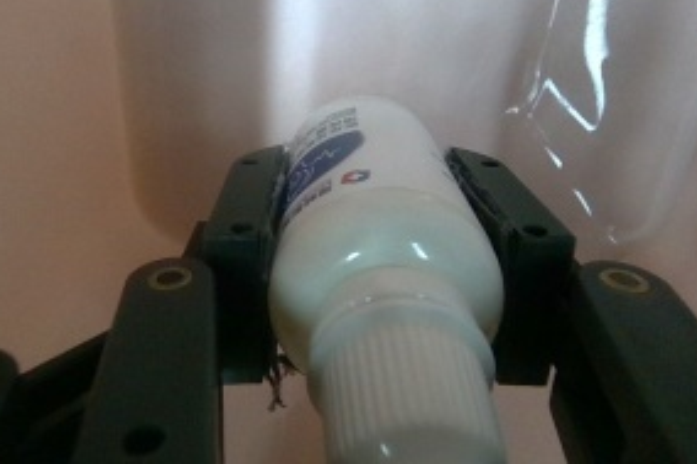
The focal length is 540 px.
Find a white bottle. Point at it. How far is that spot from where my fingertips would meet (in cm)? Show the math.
Where the fingertips would meet: pixel (353, 200), depth ≈ 11.2 cm
White bottle: pixel (386, 288), depth ≈ 6.4 cm
Ahead = object depth - fingertip depth = 6.4 - 11.2 = -4.8 cm
Right of the fingertips ≈ 0.0 cm
Down from the fingertips ≈ 0.8 cm
Straight-line distance = √(ahead² + right² + down²) = √((-4.8)² + 0.0² + 0.8²) = 4.9 cm
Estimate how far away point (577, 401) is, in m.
0.068
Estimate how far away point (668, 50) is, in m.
0.123
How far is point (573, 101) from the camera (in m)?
0.130
